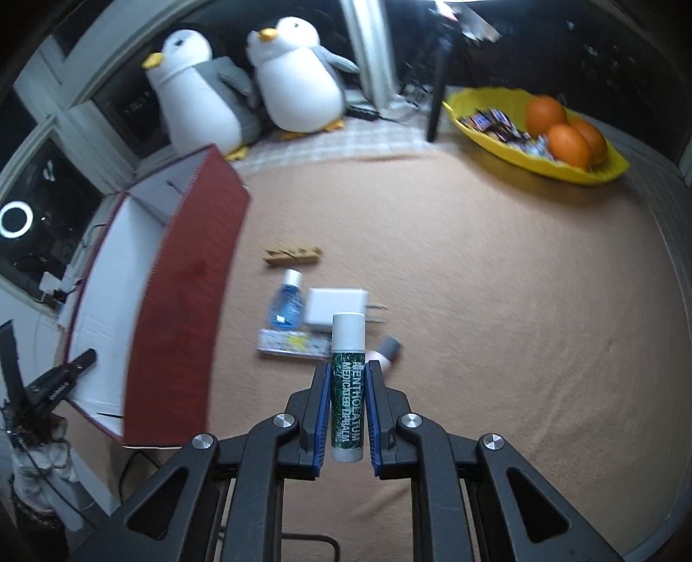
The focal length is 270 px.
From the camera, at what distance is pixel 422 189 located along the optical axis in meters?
0.276

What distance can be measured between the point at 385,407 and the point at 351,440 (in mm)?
33

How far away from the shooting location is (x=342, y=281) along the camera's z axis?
9.82 inches

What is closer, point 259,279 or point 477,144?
point 259,279

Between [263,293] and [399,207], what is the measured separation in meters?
0.169

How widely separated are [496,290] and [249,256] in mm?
259

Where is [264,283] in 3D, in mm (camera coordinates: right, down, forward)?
(-86, -18, 267)

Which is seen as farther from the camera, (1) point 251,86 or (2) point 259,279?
(1) point 251,86

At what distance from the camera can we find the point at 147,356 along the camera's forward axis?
0.529 feet

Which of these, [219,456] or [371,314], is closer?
[219,456]

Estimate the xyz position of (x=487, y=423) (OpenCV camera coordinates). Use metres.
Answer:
(0.111, 0.097, 0.175)

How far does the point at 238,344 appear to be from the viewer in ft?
0.806

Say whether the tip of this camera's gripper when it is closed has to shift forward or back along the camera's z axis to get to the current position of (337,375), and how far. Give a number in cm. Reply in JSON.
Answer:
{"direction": "back", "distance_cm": 2.0}

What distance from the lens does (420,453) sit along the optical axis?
0.062 meters

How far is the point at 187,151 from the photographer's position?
0.354m

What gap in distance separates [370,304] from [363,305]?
24mm

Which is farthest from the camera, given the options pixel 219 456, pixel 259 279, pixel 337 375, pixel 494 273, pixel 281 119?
pixel 281 119

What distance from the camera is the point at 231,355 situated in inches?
9.55

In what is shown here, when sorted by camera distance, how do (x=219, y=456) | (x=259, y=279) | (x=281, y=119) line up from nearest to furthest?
(x=219, y=456) < (x=259, y=279) < (x=281, y=119)

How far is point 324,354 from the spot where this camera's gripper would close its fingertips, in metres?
0.089

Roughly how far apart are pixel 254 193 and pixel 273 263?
137mm

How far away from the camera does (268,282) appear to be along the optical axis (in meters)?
0.267

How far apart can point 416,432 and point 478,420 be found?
146 millimetres

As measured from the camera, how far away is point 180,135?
0.326m

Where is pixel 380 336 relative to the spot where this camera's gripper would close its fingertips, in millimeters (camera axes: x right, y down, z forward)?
(27, -7, 93)

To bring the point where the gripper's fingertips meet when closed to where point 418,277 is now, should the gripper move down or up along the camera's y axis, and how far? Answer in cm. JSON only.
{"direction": "up", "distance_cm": 5.7}

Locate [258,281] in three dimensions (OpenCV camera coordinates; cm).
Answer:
(-9.3, -2.0, 27.0)
